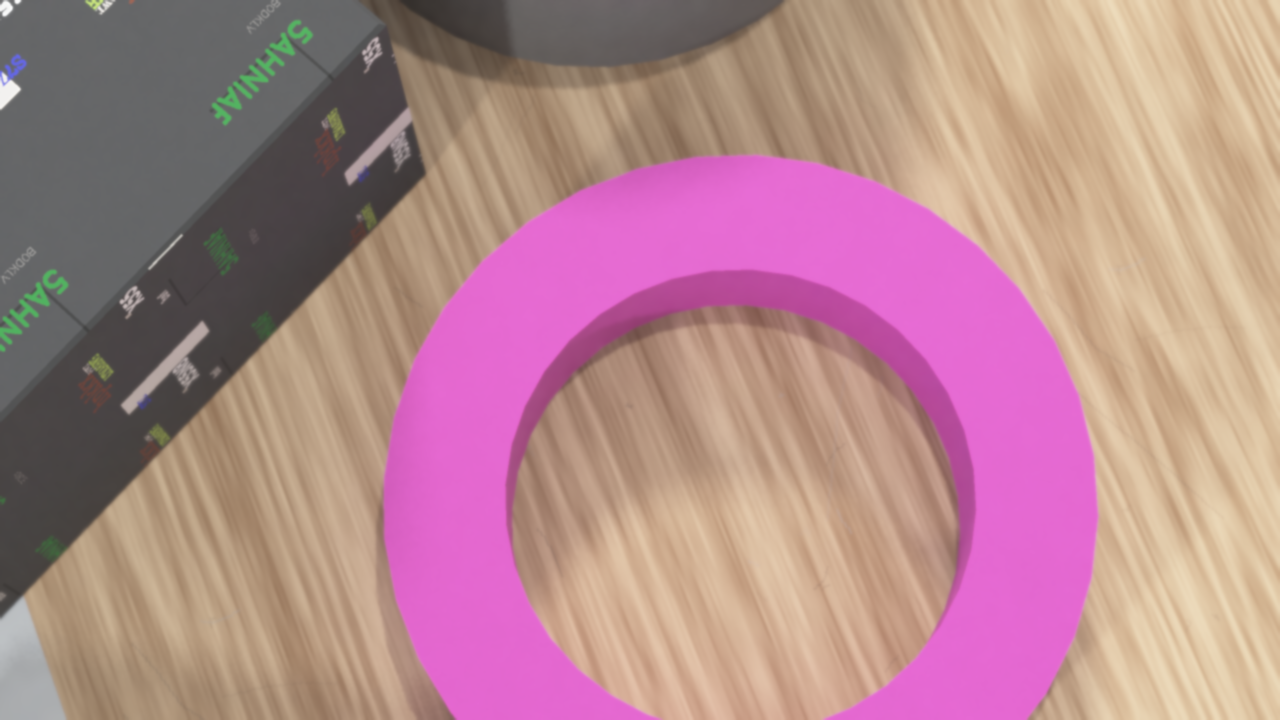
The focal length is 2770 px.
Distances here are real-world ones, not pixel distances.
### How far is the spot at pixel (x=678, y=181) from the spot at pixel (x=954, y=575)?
3.2 inches

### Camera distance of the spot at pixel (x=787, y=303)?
18.6 inches

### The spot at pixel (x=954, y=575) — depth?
18.4 inches

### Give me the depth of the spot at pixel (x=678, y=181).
18.0 inches

